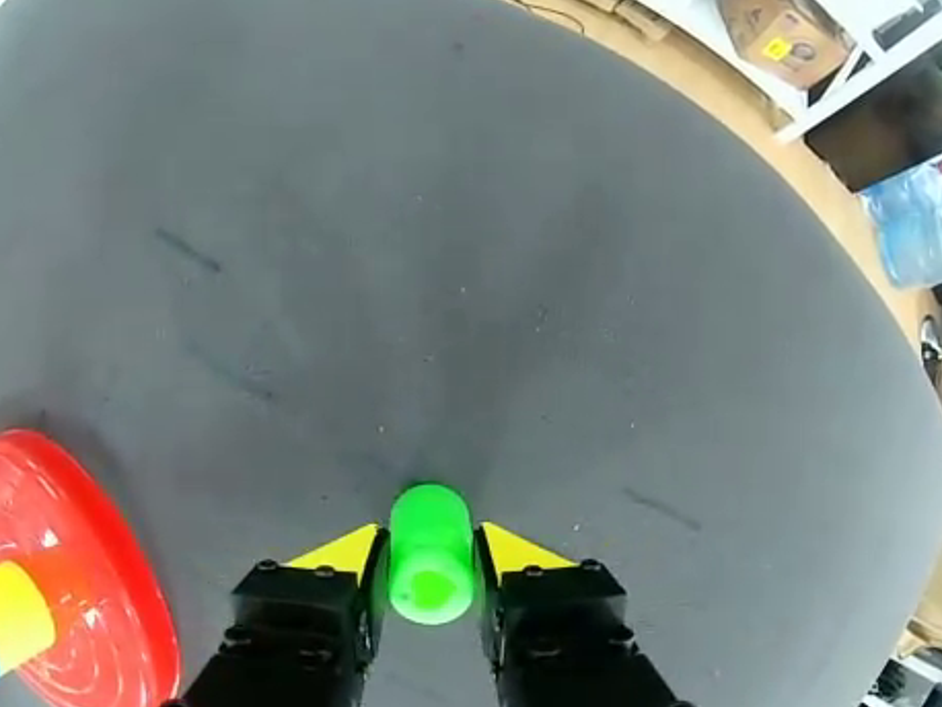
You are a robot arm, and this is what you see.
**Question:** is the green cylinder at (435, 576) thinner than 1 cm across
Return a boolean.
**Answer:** false

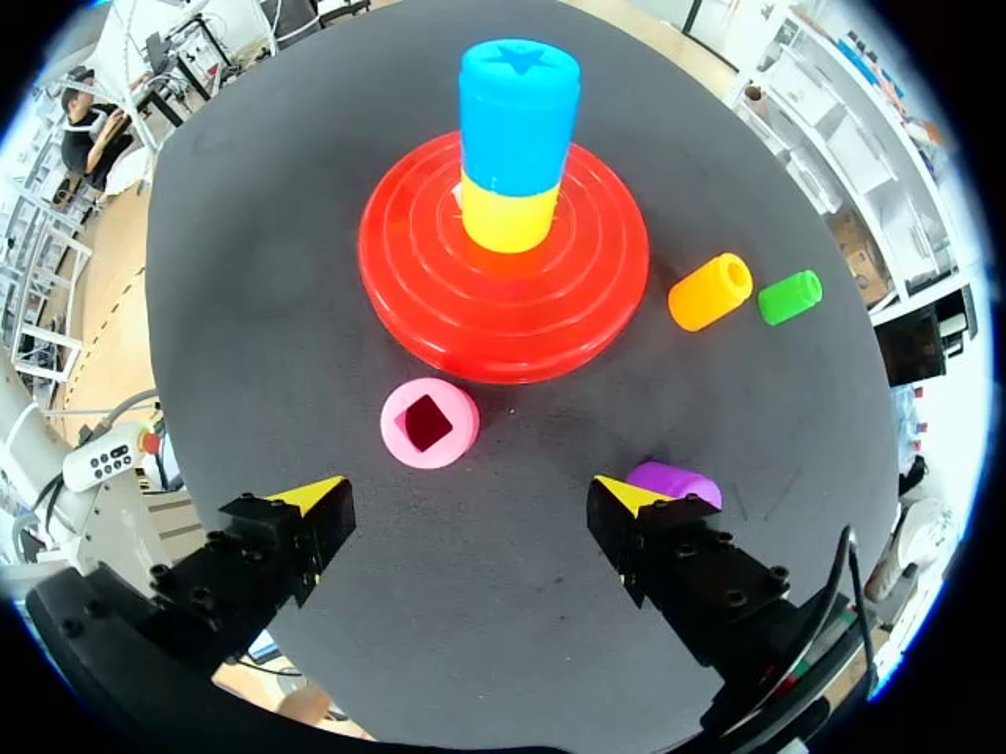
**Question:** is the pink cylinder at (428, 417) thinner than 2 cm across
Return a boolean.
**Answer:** false

